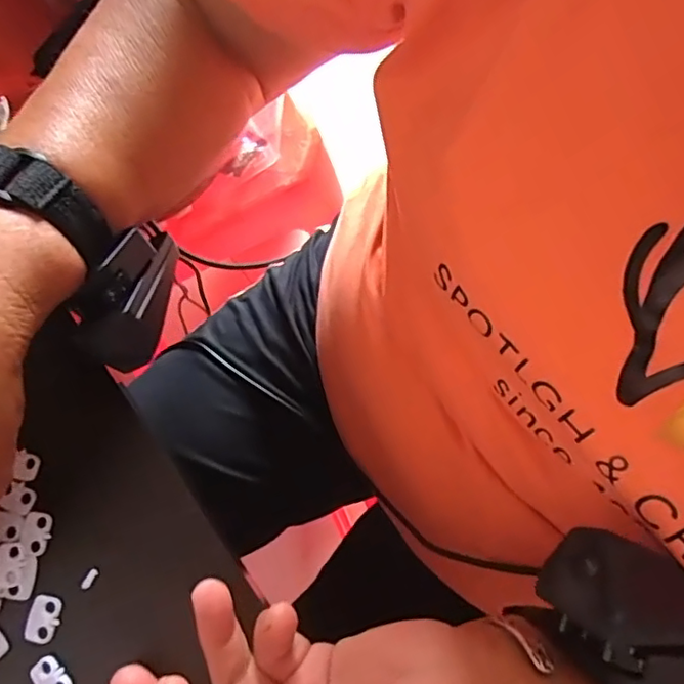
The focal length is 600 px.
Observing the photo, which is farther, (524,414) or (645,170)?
(524,414)

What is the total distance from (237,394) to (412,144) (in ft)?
0.772

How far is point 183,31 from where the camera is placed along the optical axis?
0.270 metres

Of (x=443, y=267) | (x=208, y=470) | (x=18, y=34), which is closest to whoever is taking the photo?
(x=443, y=267)

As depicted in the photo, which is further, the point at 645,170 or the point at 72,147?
the point at 72,147

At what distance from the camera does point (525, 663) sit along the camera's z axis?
0.650 feet

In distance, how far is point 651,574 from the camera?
201mm

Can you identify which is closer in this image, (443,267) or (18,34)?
(443,267)

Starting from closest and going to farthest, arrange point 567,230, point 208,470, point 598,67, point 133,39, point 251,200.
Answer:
point 598,67
point 567,230
point 133,39
point 208,470
point 251,200

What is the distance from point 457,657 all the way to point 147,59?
0.267 m

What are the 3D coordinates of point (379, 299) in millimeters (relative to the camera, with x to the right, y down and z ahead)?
(19, -22, 322)

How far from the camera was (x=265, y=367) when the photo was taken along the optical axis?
41.9 centimetres

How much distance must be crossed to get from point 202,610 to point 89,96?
21.4 centimetres

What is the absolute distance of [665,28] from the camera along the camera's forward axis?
155 millimetres

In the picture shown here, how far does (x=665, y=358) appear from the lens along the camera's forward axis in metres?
0.179

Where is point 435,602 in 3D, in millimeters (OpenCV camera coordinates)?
(69, 195, 449)

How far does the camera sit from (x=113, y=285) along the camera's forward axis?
0.250 metres

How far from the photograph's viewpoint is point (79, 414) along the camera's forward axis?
33.2 centimetres

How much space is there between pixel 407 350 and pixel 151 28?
0.610 feet

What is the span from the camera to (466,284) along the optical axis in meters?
0.218

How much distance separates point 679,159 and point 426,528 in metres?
0.227

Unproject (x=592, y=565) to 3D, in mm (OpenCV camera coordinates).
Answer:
(77, 69, 188)

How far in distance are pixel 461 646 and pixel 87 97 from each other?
0.850 ft
